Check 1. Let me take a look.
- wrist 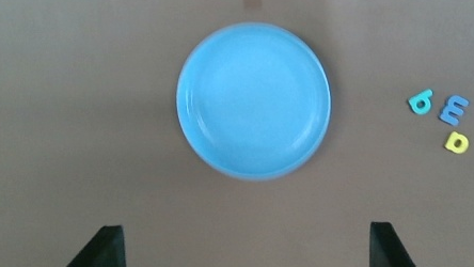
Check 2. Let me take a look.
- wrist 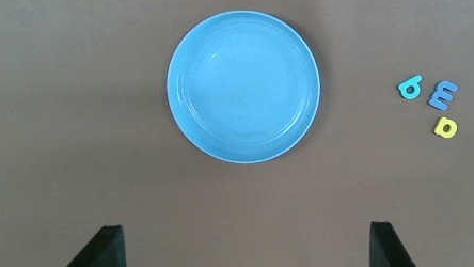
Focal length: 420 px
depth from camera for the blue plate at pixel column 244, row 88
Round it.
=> Roughly 55 cm.
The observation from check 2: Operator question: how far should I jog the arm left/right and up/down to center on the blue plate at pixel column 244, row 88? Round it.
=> Just 3 cm to the left and 1 cm up.
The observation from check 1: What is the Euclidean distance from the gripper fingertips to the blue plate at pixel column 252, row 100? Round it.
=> Something like 38 cm.
